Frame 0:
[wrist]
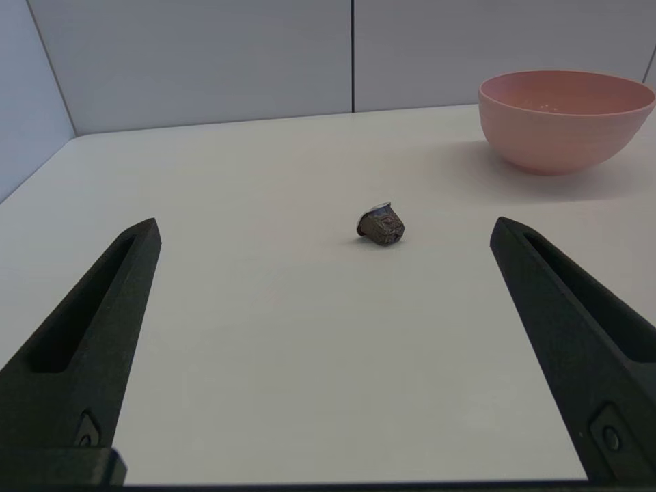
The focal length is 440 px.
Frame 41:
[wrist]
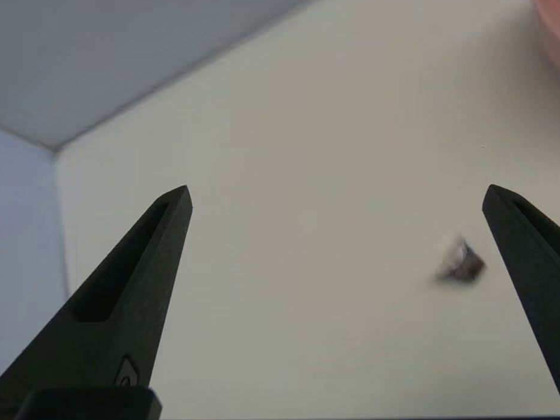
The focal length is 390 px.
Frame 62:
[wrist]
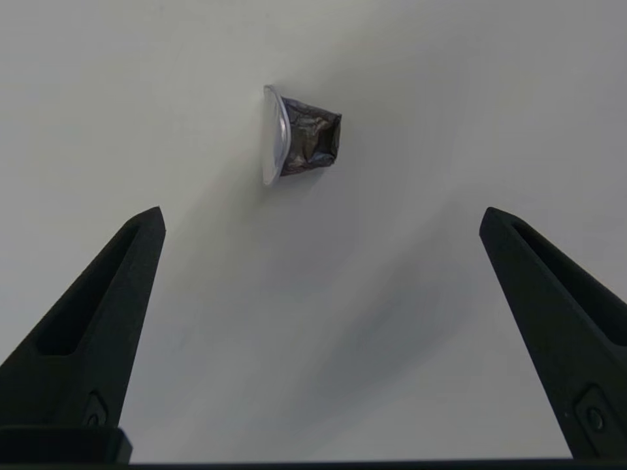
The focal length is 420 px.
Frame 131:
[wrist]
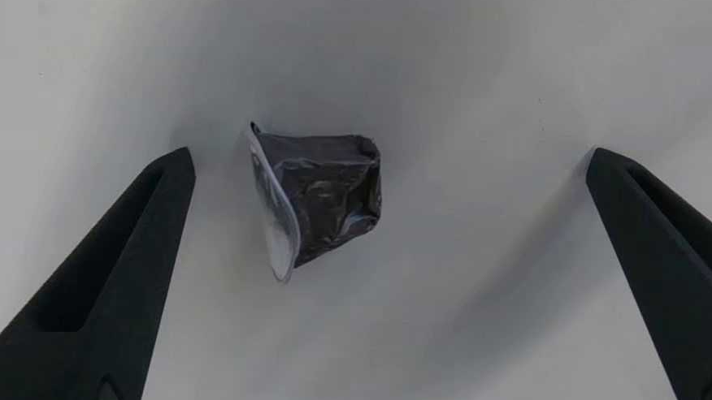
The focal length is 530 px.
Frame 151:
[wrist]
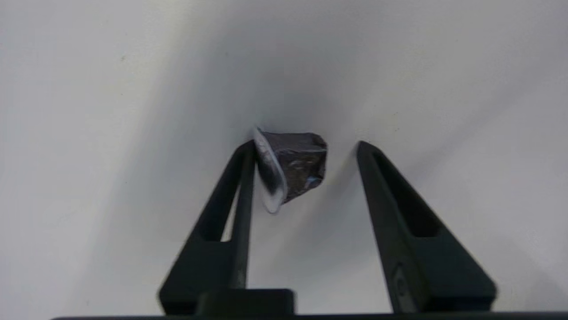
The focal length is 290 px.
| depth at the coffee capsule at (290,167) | 11 cm |
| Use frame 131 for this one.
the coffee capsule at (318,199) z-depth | 11 cm |
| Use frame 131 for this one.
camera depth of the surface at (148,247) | 9 cm |
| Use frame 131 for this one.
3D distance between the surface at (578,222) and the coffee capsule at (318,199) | 7 cm |
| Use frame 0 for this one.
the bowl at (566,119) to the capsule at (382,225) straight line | 18 cm |
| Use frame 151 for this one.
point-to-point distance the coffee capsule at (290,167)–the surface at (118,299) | 17 cm |
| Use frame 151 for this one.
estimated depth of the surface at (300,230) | 15 cm |
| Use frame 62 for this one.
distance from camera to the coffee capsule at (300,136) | 14 cm |
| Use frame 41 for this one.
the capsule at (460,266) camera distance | 29 cm |
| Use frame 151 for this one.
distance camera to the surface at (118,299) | 19 cm |
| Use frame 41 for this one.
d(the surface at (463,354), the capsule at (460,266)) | 7 cm |
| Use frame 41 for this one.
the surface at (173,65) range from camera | 45 cm |
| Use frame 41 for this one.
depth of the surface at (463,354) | 28 cm |
